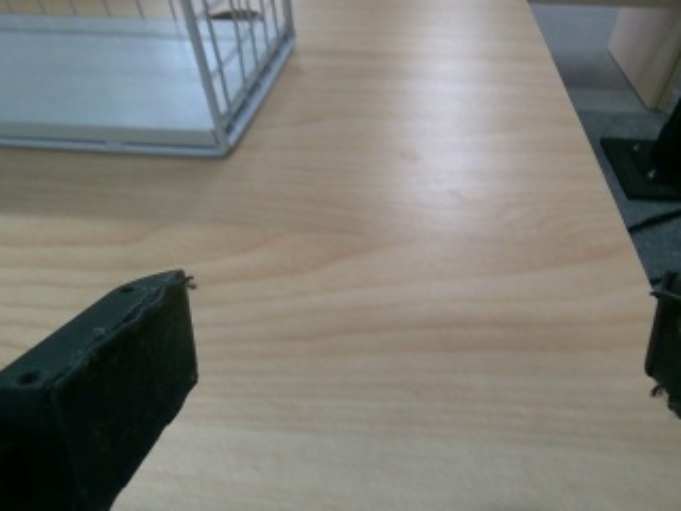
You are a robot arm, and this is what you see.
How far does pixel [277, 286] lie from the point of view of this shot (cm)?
17.5 cm
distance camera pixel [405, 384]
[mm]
143 mm
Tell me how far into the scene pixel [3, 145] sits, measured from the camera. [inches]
10.3 in
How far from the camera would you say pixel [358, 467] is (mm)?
127 mm
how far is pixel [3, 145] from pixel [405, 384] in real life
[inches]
9.9 in
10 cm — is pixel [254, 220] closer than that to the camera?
No
